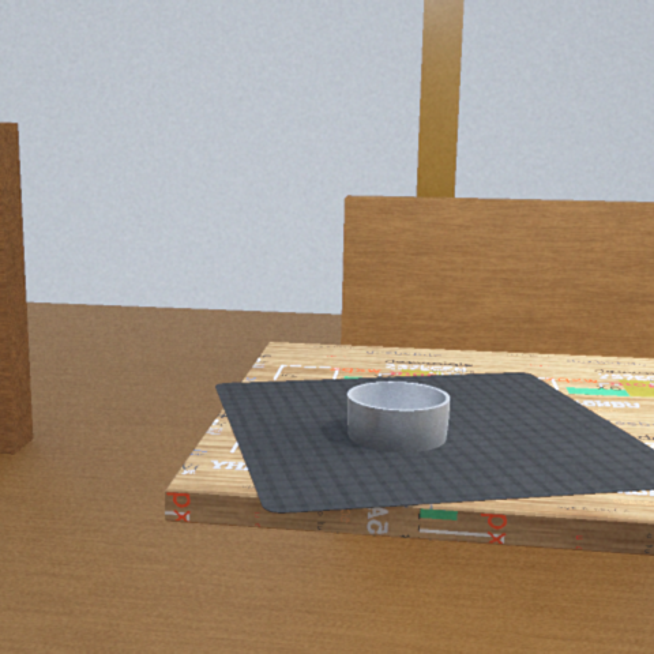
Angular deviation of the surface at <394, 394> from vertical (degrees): 1
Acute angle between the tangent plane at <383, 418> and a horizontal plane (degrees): 89
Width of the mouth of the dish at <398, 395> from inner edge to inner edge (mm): 90
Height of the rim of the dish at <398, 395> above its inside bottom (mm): 38
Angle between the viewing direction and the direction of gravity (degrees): 78
